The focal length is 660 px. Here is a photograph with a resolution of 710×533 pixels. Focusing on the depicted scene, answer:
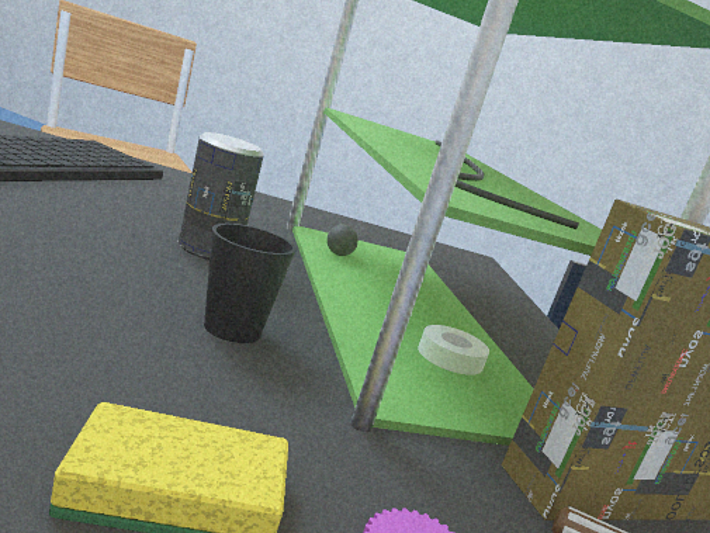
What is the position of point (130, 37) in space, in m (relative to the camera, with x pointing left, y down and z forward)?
(0.732, -0.746, 2.334)

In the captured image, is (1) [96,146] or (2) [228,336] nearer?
(2) [228,336]

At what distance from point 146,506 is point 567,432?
10.15 inches

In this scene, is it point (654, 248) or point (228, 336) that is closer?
point (654, 248)

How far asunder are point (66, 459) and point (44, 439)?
61 mm

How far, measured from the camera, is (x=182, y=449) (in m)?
0.35

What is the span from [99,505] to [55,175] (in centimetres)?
60.0

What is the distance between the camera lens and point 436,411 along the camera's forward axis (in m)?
0.51

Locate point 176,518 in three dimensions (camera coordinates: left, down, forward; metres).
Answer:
(0.086, 0.121, 0.318)

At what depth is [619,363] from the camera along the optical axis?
386mm

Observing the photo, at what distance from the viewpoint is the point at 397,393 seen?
1.721 feet

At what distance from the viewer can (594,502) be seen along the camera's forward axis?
1.402ft

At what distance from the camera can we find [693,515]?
1.542 ft

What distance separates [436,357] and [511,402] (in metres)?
0.08

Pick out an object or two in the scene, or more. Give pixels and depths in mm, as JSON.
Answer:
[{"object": "ball", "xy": [342, 239], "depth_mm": 832}, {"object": "can", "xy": [218, 189], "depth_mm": 694}]

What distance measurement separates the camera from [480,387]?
582mm

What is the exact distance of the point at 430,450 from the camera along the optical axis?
18.37 inches

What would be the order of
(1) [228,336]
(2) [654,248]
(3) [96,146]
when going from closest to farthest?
(2) [654,248] → (1) [228,336] → (3) [96,146]
